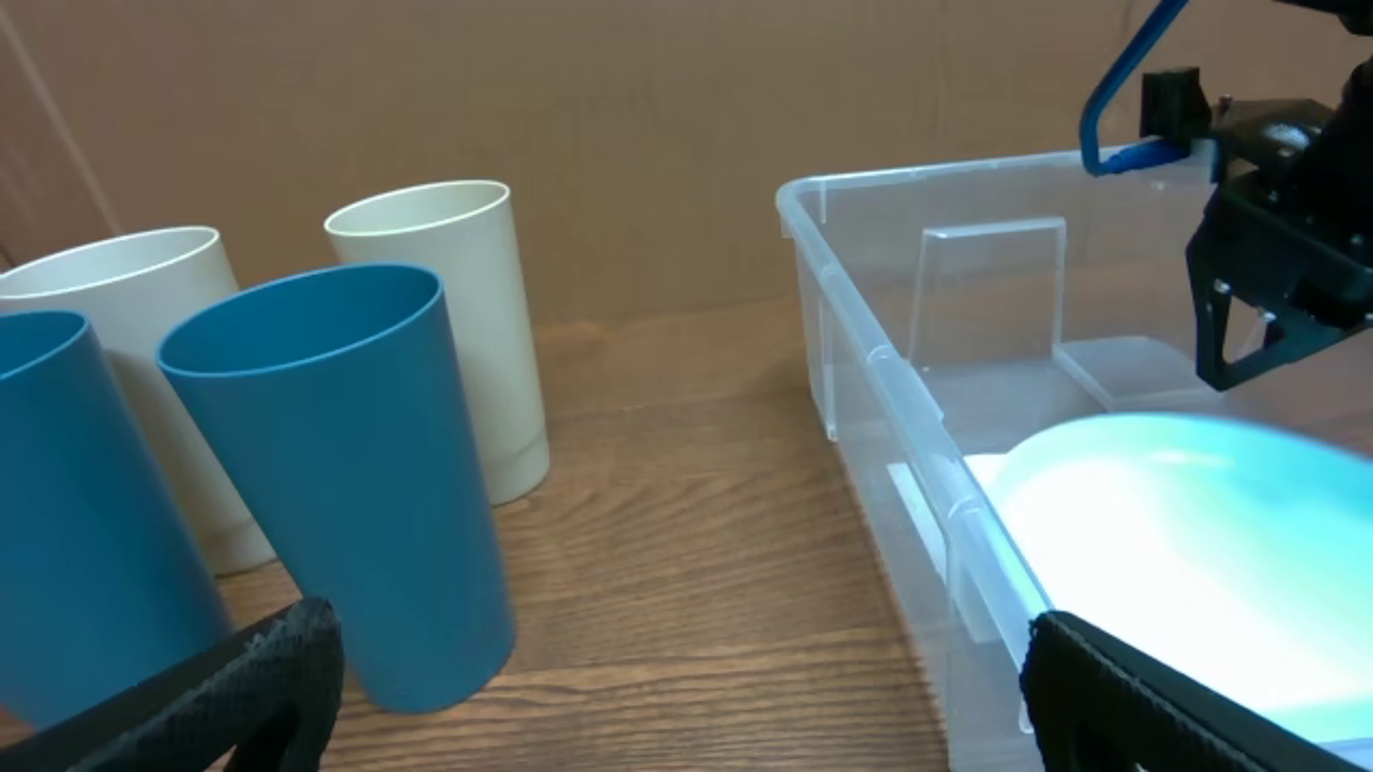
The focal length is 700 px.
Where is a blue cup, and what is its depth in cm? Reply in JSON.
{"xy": [307, 365], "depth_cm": 19.9}
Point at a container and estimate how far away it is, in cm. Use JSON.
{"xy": [994, 269], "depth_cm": 44.4}
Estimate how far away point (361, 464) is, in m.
0.221
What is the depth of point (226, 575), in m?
0.369
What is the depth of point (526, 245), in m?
0.585
